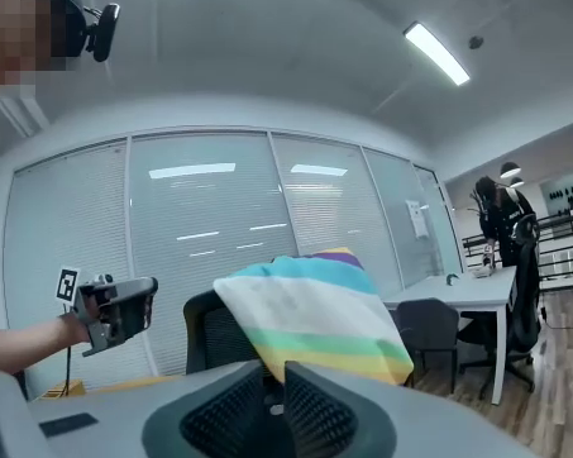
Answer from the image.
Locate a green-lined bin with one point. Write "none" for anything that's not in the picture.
none

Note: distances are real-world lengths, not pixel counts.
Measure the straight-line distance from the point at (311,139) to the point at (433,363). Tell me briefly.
Roughly 2.407 m in a straight line.

